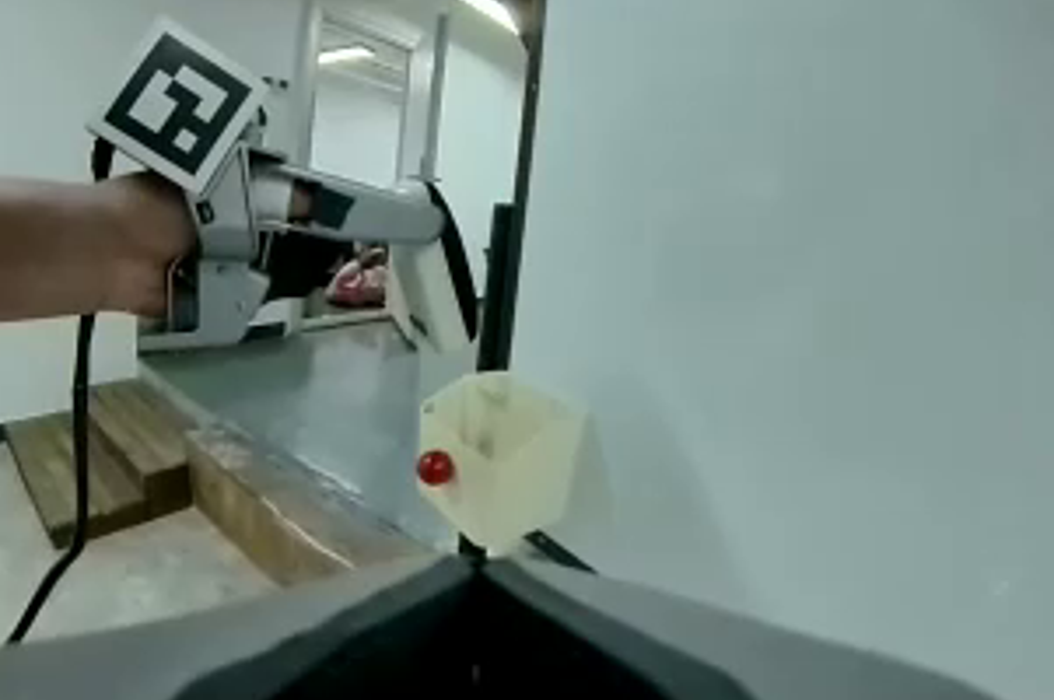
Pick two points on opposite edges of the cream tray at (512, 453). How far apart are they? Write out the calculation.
True size ≈ 13.5 cm
Opposite edges: (418, 442), (571, 483)
Apparent size = √((571 - 418)² + (483 - 442)²) = 158 px
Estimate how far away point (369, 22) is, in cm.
328.1
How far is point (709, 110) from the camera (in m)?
0.34
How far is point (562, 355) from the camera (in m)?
0.47
